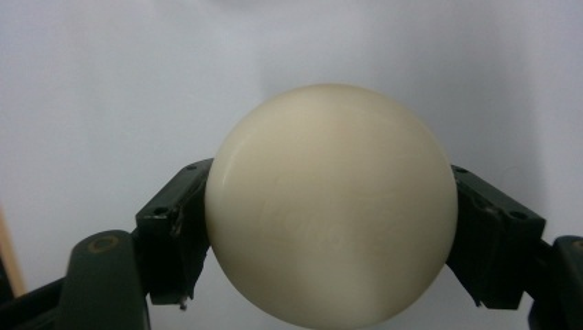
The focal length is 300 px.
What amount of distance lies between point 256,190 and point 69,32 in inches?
6.00

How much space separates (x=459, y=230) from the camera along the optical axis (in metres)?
0.082

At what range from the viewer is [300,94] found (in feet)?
0.255

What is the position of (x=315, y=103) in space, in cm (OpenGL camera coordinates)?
(0.6, 1.5, -7.4)

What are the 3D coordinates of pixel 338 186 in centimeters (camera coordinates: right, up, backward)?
(1.2, -0.5, -7.2)

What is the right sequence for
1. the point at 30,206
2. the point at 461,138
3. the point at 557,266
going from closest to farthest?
the point at 557,266 → the point at 461,138 → the point at 30,206

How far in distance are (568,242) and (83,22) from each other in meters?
0.208

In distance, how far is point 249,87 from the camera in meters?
0.151

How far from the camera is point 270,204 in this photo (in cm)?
7.3

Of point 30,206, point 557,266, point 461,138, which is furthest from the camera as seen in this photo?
point 30,206

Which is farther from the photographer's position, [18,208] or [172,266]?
[18,208]

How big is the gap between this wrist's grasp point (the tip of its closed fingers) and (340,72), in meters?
0.066

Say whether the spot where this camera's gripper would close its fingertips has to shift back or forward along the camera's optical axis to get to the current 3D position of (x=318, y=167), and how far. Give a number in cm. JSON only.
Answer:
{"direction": "back", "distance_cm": 4.1}

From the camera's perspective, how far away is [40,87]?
0.517 feet

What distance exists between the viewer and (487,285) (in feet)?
0.232

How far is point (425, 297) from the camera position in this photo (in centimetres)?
15.8

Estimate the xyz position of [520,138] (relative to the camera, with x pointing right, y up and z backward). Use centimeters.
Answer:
(11.3, 1.4, -14.5)

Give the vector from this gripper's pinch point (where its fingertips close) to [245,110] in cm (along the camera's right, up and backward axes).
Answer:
(-3.2, 3.6, -4.0)

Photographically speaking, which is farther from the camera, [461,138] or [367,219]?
[461,138]

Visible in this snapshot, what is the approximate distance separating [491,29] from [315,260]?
14.1 cm

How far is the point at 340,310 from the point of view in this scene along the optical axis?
2.98 inches

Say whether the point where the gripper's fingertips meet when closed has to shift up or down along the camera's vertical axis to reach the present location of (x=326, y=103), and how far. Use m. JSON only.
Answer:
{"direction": "up", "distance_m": 0.024}

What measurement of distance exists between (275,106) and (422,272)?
57mm

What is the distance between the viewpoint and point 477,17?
5.47 inches
